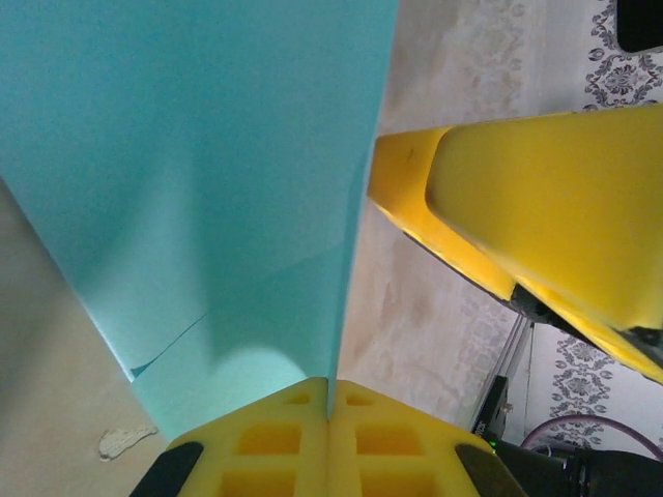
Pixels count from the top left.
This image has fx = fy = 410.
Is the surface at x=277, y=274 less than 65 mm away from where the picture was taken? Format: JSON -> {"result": false}
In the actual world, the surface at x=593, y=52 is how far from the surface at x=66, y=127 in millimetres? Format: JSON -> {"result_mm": 550}
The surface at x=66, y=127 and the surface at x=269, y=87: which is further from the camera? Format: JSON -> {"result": "surface at x=269, y=87"}
